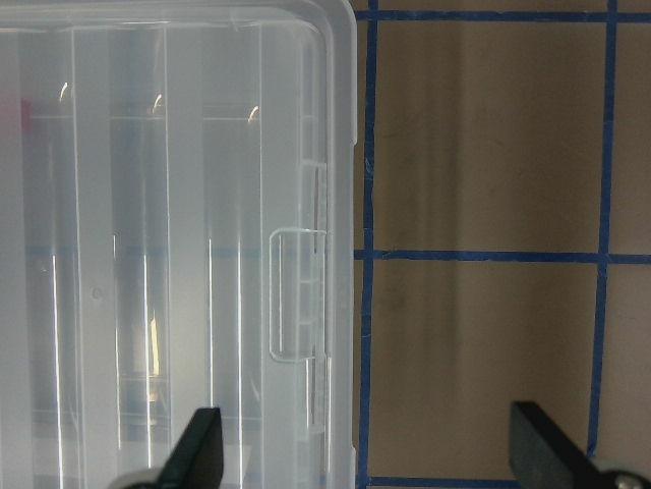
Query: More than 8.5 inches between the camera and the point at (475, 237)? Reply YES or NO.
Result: YES
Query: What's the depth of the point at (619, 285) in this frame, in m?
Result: around 0.485 metres
